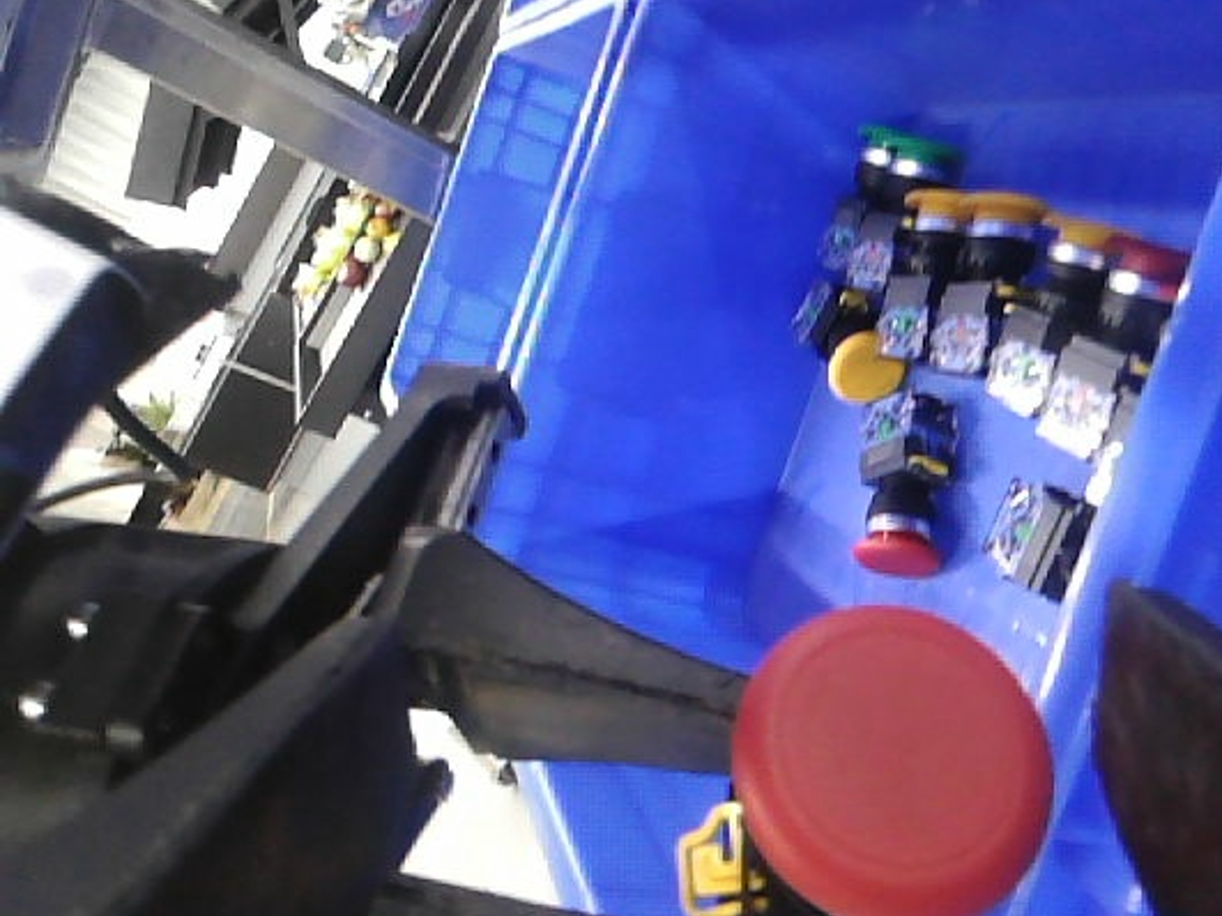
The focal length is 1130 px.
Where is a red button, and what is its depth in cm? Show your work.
Position in the image: (891, 769)
Endpoints: (735, 769), (1050, 769)
Span in the image = 1050 − 735 = 315 px
True span ≈ 3.6 cm
Depth = focal length × true span ÷ span in the image = 1130 × 3.6 ÷ 315 = 12.9 cm
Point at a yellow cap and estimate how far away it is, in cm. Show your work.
Position in the image: (861, 378)
Endpoints: (839, 345), (884, 394)
Span in the image = √((884 − 839)² + (394 − 345)²) = 67 px
True span ≈ 3.1 cm
Depth = focal length × true span ÷ span in the image = 1130 × 3.1 ÷ 67 = 52.3 cm
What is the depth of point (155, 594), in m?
0.173
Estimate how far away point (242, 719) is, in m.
0.091
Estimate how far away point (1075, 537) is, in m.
0.376
